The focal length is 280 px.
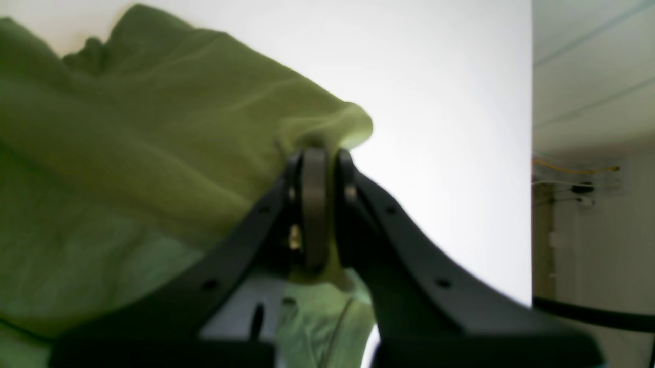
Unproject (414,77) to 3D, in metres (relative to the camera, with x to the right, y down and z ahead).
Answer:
(0.082, -0.101, 0.264)

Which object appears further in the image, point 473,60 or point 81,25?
point 473,60

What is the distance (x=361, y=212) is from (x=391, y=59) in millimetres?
219

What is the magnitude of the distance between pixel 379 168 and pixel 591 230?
139.4 cm

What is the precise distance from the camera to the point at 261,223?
0.079 meters

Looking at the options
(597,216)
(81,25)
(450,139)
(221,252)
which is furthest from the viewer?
(597,216)

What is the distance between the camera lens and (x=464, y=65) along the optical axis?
0.945 feet

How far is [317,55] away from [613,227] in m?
1.428

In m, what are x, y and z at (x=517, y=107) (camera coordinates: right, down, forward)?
(0.204, -0.083, 0.301)

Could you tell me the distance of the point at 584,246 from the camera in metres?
1.158

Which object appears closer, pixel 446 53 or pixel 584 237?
pixel 446 53

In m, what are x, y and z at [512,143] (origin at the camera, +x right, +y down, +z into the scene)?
(0.191, -0.042, 0.288)

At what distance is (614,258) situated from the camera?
1059 millimetres

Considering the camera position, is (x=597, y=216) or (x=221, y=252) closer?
(x=221, y=252)

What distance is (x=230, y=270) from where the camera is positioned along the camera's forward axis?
6.2 cm

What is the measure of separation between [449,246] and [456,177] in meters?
0.064

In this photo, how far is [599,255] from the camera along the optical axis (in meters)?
1.106

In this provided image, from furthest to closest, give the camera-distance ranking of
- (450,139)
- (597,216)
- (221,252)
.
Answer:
(597,216), (450,139), (221,252)

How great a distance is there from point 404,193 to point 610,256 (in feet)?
4.452

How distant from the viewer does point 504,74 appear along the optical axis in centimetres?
30.5

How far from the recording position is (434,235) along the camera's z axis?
0.237 metres

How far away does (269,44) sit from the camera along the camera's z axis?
0.736ft

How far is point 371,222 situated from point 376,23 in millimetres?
246
